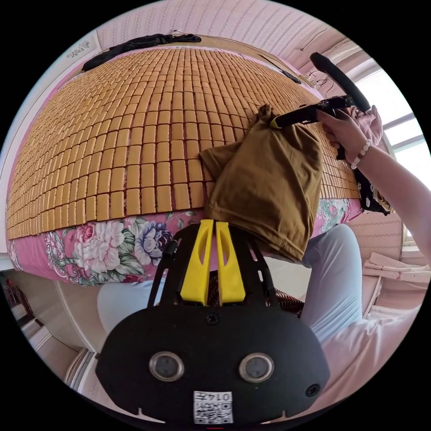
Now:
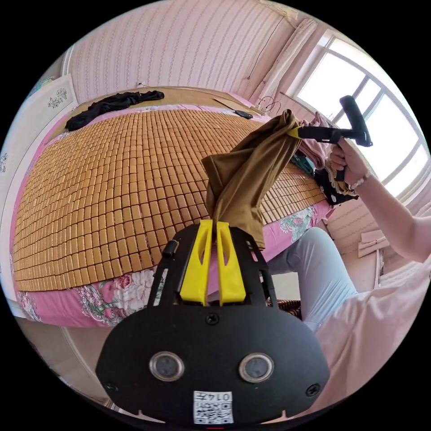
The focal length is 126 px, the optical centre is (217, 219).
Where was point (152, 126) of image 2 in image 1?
[179, 59]
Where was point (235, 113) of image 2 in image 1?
[282, 72]
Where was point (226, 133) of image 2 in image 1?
[269, 82]
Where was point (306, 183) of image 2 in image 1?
[347, 172]
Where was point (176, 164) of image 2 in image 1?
[197, 91]
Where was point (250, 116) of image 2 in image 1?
[299, 81]
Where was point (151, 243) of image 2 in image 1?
[130, 182]
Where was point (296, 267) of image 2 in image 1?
[312, 264]
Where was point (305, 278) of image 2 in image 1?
[321, 280]
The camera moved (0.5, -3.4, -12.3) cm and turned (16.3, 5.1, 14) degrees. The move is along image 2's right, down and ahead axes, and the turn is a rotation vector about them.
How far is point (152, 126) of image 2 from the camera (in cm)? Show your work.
In image 1: (179, 59)
Lens distortion: too large to triangulate
Depth ~ 48.8 cm
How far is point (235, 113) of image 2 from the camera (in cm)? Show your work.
In image 1: (282, 72)
Lens distortion: too large to triangulate
Depth ~ 86.3 cm
